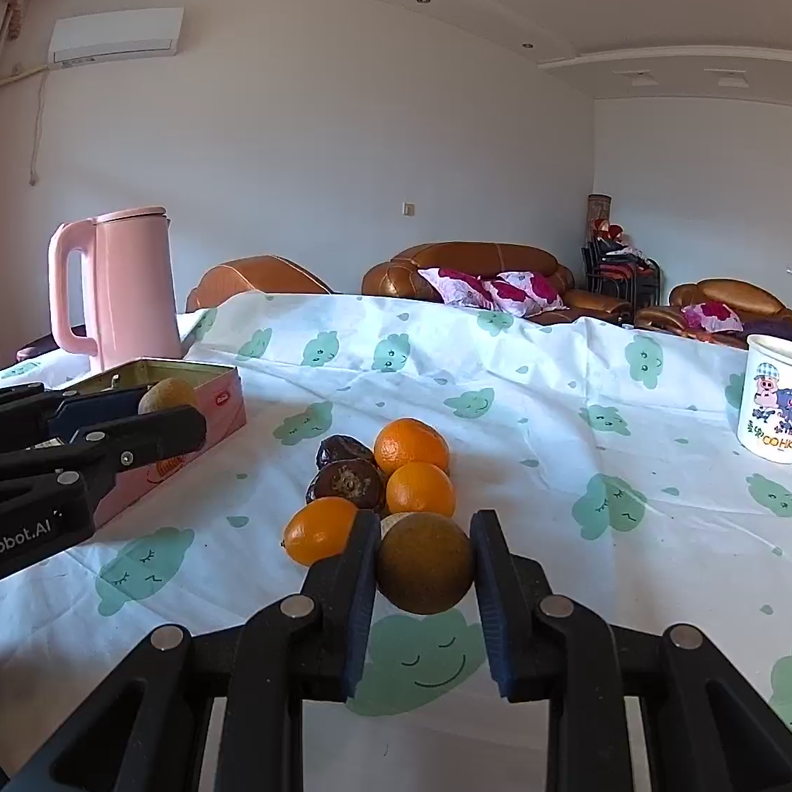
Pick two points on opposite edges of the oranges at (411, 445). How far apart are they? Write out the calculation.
Physical size ≈ 4.4 cm
Edge pixels: (373, 449), (446, 442)
Size in the image = sqrt((446 - 373)^2 + (449 - 442)^2) = 73 px
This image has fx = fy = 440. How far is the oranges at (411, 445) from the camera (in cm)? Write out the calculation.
Distance = focal length * physical size / size in the image = 440 * 4.4 / 73 = 26.5 cm
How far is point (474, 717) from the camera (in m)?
0.125
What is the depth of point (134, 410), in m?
0.158
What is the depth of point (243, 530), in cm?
21.9
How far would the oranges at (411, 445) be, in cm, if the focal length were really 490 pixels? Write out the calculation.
Distance = focal length * physical size / size in the image = 490 * 4.4 / 73 = 29.5 cm
